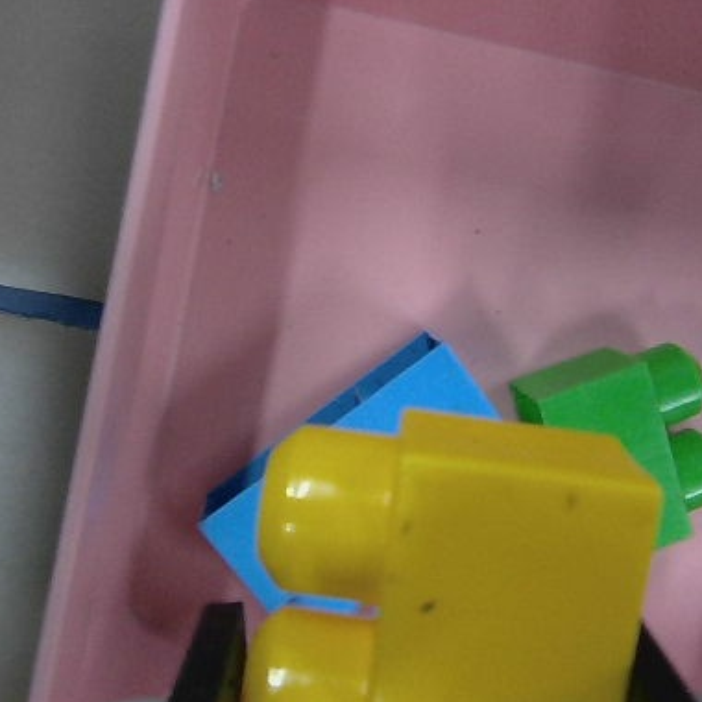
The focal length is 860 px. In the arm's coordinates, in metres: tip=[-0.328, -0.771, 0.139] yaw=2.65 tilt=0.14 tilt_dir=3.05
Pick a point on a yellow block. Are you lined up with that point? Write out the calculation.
Yellow block: at (459, 592)
Where the gripper would land: (426, 635)
Offset right in the image ~ -0.002 m
Offset up in the image ~ 0.023 m
Image right, in the arm's axes = (cos(yaw), sin(yaw)) = (cos(2.65), sin(2.65)) = (-0.882, 0.472)
Image up, in the arm's axes = (-sin(yaw), cos(yaw)) = (-0.472, -0.882)
Move = offset right * image right + offset up * image up = -0.002 * (-0.882, 0.472) + 0.023 * (-0.472, -0.882) = (-0.009, -0.021) m
Goal = tip + move = (-0.328, -0.771) + (-0.009, -0.021) = (-0.337, -0.792) m
Length of the move = sqrt((-0.009)**2 + (-0.021)**2) = 0.023 m
Lined up (within 0.02 m)? 0.023 >= 0.02, so no
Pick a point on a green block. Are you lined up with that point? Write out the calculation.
Green block: at (632, 418)
Where the gripper would land: (426, 635)
Offset right in the image ~ 0.088 m
Offset up in the image ~ 0.020 m
Image right, in the arm's axes = (cos(yaw), sin(yaw)) = (cos(2.65), sin(2.65)) = (-0.882, 0.472)
Image up, in the arm's axes = (-sin(yaw), cos(yaw)) = (-0.472, -0.882)
Move = offset right * image right + offset up * image up = 0.088 * (-0.882, 0.472) + 0.020 * (-0.472, -0.882) = (-0.087, 0.024) m
Goal = tip + move = (-0.328, -0.771) + (-0.087, 0.024) = (-0.415, -0.747) m
Length of the move = sqrt((-0.087)**2 + 0.024**2) = 0.090 m
Lined up (within 0.02 m)? 0.090 >= 0.02, so no
